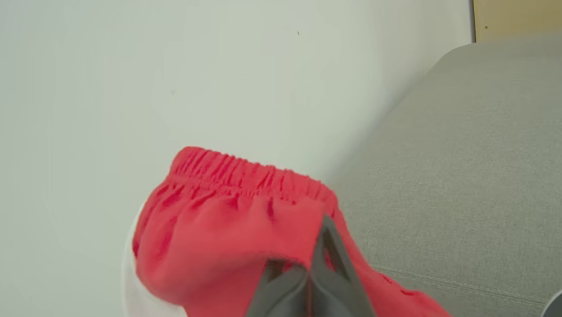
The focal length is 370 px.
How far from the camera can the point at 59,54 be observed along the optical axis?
0.471 metres

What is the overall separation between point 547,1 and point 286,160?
1.585 metres

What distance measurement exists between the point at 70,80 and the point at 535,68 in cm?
90.0

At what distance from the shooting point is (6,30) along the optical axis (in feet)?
1.416

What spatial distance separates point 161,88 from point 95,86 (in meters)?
0.096

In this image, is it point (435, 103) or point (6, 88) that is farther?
point (435, 103)

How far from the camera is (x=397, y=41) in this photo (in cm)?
114.8

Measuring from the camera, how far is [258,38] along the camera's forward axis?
72.3cm

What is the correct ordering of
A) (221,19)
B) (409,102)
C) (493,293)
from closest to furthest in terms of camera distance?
(493,293)
(221,19)
(409,102)

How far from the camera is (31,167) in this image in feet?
1.449

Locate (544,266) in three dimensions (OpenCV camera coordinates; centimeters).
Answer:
(29.9, 12.1, 38.1)

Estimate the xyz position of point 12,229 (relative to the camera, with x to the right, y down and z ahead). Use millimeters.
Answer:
(-297, 79, 422)

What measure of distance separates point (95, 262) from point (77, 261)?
0.90 inches

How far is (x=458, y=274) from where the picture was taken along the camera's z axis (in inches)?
16.85

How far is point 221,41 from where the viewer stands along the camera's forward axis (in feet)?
2.153

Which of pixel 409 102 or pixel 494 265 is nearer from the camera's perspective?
pixel 494 265

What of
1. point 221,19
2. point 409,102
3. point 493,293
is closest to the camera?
point 493,293

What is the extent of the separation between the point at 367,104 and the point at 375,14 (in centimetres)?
25.0

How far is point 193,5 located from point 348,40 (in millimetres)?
452

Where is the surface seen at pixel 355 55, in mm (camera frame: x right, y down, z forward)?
(193, -264, 974)

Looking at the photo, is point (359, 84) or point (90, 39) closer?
point (90, 39)

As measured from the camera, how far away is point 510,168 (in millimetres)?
518

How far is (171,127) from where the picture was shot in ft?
1.915
